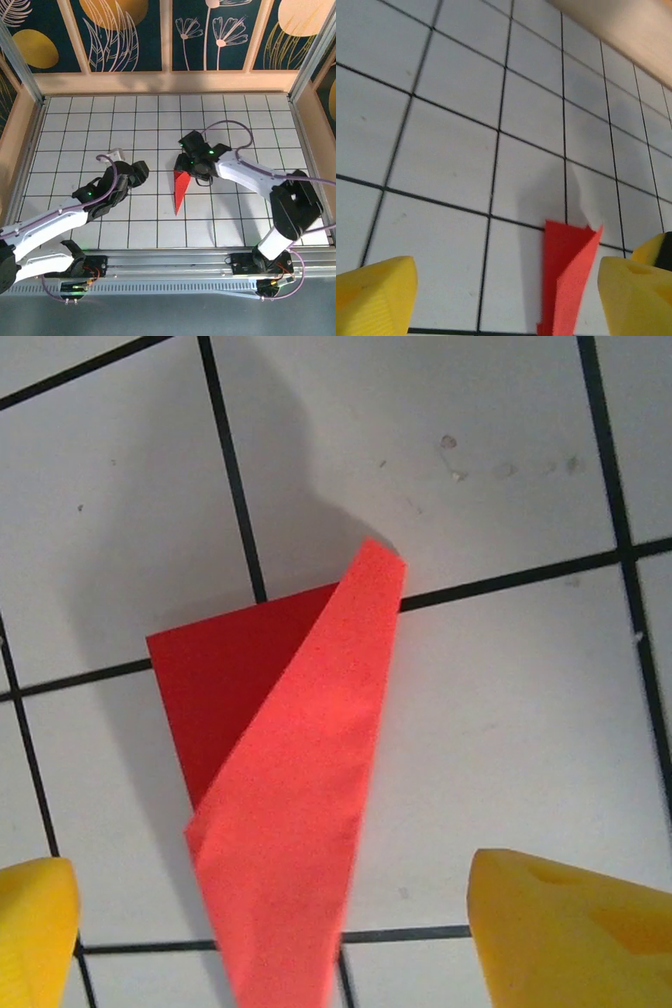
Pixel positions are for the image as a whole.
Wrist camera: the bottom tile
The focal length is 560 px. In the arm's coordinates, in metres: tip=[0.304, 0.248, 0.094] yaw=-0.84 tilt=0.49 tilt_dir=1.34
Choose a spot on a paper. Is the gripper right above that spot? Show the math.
Paper: at (231, 674)
Spot straight below the gripper: (341, 780)
Error right in the image ~ -0.035 m
Error up in the image ~ 0.031 m
Image right, in the arm's axes = (cos(yaw), sin(yaw)) = (cos(-0.84), sin(-0.84)) = (0.667, -0.745)
Image up, in the arm's axes = (-sin(yaw), cos(yaw)) = (0.745, 0.667)
Move = error right * image right + error up * image up = -0.035 * (0.667, -0.745) + 0.031 * (0.745, 0.667) = (0.000, 0.047) m
Goal = tip + move = (0.304, 0.248) + (0.000, 0.047) = (0.304, 0.295) m
Distance to move = sqrt(0.000**2 + 0.047**2) = 0.047 m
Lined up (within 0.02 m)? 0.047 >= 0.02, so no
